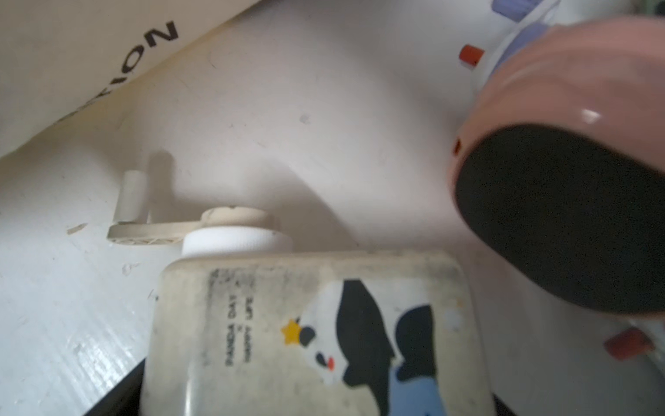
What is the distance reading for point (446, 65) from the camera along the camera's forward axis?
14.4 centimetres

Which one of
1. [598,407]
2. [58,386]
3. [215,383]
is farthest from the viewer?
[598,407]

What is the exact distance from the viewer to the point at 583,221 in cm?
7.8

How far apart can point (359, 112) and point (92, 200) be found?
0.391ft

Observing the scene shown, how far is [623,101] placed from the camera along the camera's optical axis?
69 millimetres

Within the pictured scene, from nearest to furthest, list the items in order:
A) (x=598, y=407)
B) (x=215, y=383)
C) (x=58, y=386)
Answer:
(x=215, y=383) → (x=58, y=386) → (x=598, y=407)

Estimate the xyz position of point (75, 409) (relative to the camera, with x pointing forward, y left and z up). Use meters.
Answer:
(0.097, 0.093, -0.068)

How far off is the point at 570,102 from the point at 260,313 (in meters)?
0.084

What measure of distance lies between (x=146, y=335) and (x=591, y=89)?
0.150m

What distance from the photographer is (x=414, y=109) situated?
0.136m

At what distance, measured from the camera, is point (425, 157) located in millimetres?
131

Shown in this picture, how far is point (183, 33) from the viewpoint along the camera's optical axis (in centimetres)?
9.5

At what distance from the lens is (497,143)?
3.28 inches

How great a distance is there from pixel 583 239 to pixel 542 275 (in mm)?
18

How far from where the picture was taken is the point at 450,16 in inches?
5.93

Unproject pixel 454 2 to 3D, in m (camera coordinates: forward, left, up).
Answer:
(0.153, -0.060, 0.096)

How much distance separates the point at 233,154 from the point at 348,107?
0.180 feet

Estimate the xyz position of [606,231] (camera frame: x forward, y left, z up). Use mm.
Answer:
(76, -63, -5)

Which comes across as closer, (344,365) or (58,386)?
(344,365)

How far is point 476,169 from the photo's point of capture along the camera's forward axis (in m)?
0.091

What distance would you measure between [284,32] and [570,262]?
137mm

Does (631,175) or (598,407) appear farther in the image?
(598,407)

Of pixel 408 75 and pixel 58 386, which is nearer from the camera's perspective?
pixel 58 386
